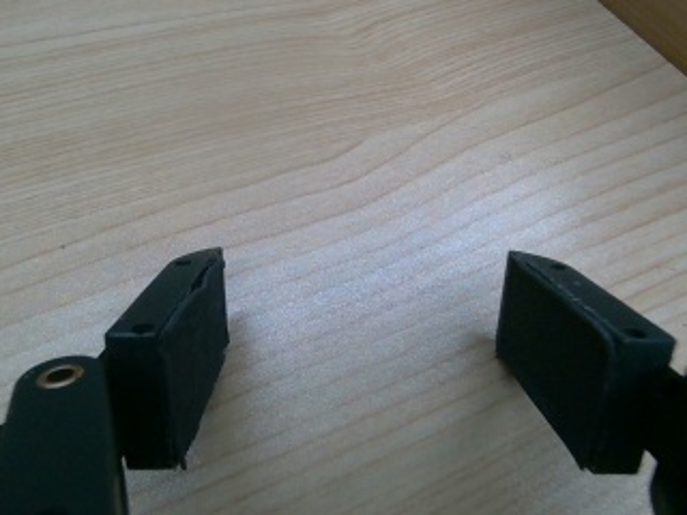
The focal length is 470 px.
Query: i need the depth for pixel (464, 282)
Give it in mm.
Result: 116 millimetres
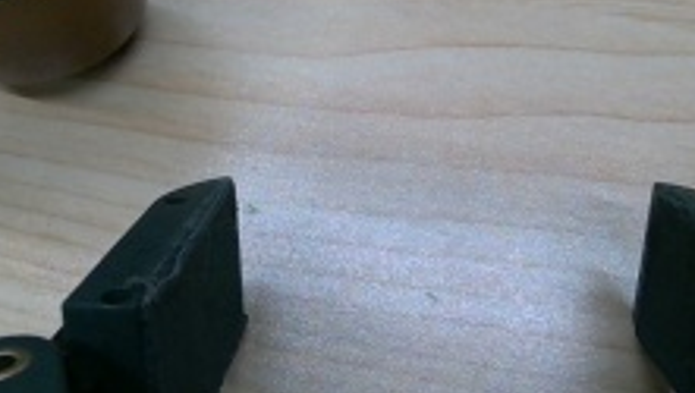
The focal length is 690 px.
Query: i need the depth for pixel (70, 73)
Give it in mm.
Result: 124 millimetres
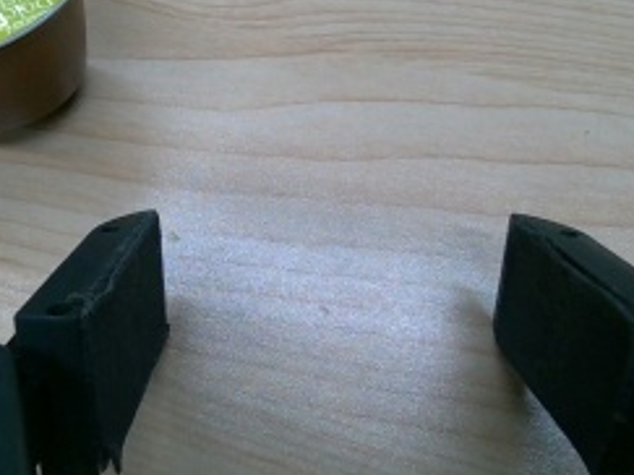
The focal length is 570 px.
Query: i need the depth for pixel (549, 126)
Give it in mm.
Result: 133 millimetres
